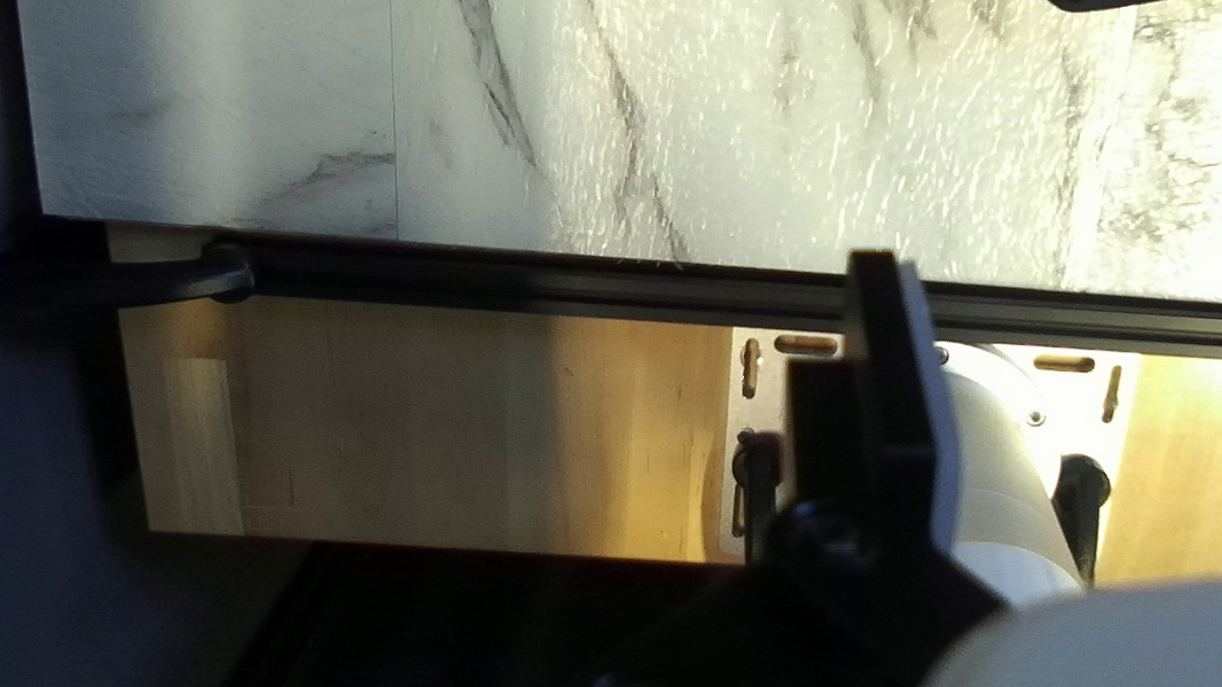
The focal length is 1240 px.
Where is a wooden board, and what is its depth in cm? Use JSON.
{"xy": [343, 421], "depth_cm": 59.5}
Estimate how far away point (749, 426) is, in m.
0.58
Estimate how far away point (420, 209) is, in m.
0.55
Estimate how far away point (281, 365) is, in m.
0.58
